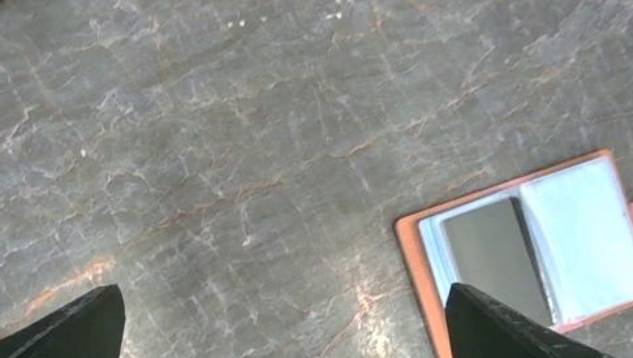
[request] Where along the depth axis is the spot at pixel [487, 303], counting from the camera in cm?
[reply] 12.5 centimetres.
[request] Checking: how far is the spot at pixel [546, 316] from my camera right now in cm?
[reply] 35.4 centimetres.
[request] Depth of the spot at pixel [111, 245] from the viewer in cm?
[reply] 31.5 centimetres.
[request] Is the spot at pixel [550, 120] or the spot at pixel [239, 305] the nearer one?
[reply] The spot at pixel [239, 305].
